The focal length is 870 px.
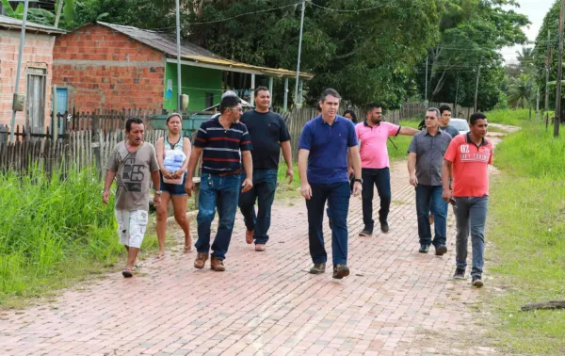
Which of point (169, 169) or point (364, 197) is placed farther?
point (364, 197)

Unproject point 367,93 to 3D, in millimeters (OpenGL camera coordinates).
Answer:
(3350, 3313, -34375)

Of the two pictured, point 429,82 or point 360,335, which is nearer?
point 360,335

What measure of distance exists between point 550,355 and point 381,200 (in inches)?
256

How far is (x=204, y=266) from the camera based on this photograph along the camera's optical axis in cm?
977

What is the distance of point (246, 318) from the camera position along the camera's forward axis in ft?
24.0

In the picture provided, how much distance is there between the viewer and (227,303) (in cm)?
787

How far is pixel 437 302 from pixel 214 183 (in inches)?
106

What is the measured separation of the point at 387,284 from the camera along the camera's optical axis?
9164 millimetres

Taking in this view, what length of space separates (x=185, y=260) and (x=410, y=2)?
24.5 metres

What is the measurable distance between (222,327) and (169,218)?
6334mm

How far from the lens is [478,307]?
322 inches

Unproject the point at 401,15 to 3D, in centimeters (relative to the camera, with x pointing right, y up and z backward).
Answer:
(447, 610, -3281)

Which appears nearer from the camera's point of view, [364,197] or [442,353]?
[442,353]

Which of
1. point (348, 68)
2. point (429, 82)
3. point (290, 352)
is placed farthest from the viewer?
point (429, 82)

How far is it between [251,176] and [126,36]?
17.6 meters

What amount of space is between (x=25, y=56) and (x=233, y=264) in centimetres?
1265

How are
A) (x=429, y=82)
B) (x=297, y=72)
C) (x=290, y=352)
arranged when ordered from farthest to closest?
1. (x=429, y=82)
2. (x=297, y=72)
3. (x=290, y=352)

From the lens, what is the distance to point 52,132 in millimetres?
14984

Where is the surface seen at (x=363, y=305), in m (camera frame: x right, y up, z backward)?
(0.74, -1.18, -8.05)

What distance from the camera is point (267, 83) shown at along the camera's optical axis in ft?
111

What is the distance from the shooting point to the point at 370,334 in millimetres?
6965

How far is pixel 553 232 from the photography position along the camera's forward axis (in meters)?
13.3
